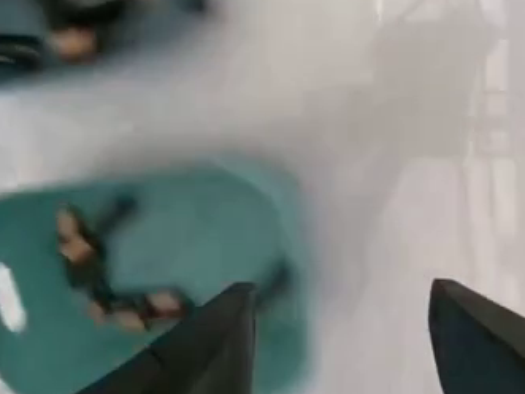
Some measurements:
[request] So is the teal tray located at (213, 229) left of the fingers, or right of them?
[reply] Left
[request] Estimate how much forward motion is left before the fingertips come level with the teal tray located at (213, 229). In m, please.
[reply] 0.151 metres
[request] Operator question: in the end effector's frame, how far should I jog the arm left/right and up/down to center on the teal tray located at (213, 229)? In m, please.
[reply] 0.053 metres left, 0.041 metres down
